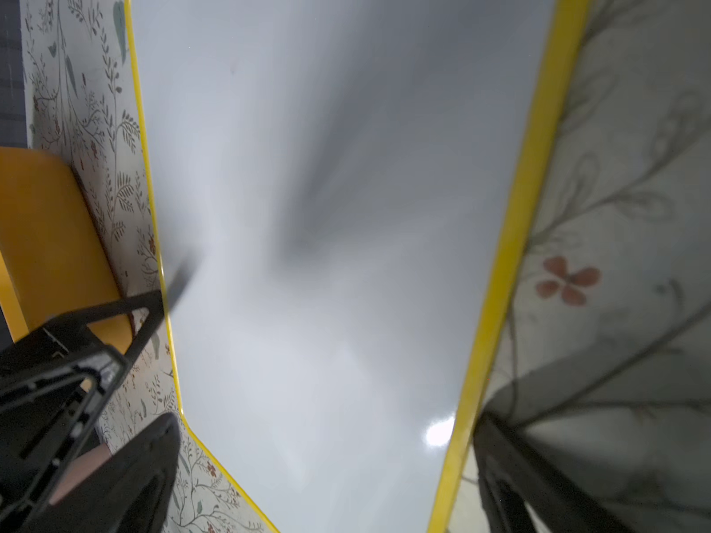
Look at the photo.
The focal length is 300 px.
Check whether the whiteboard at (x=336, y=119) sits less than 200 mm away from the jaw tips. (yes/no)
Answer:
Yes
